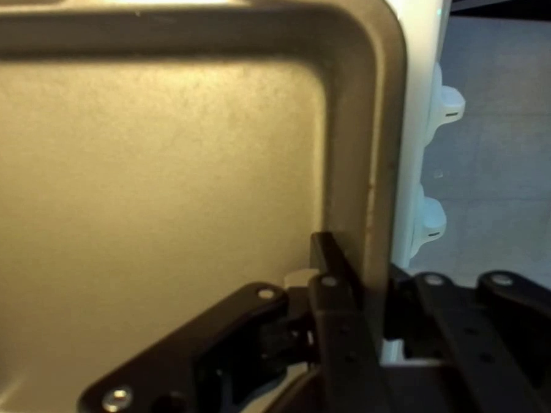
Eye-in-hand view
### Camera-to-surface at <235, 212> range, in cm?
about 20.8 cm

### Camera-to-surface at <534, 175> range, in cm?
about 118.1 cm

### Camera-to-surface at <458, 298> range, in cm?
about 11.9 cm

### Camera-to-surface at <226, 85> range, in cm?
about 18.8 cm

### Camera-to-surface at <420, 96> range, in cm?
about 20.7 cm

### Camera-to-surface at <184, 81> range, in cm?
about 18.8 cm

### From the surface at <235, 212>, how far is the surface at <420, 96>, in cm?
about 10.0 cm

